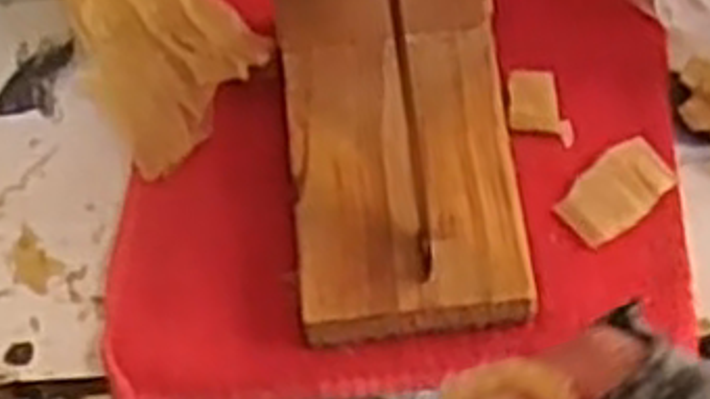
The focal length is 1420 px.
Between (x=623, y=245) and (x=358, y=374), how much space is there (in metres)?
0.079

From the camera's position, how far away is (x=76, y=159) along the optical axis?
417mm

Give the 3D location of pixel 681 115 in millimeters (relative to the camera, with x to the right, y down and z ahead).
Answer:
(93, -24, 403)

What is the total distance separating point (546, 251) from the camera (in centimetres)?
38.1

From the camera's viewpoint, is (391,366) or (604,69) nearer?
(391,366)

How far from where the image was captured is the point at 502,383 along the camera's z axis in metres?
0.269

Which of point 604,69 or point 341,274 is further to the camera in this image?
point 604,69

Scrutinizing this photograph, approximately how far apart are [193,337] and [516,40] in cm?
12.9

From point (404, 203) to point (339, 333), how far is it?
39 millimetres

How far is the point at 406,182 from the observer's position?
0.379 metres

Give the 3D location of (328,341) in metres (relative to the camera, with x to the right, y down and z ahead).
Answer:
(-0.007, 0.037, 0.366)

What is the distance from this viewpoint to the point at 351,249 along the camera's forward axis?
0.370 meters

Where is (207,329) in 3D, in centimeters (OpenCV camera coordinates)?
(-3.9, 3.4, 37.6)

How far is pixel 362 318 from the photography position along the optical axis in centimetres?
36.2

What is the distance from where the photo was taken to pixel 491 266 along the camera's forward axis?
1.194 ft

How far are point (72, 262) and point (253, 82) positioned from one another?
0.238 feet

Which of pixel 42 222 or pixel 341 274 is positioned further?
pixel 42 222

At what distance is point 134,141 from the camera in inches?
16.35

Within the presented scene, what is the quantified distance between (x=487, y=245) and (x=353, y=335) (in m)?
0.042

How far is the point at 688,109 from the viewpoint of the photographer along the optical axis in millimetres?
403

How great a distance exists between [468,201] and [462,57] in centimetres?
4.8
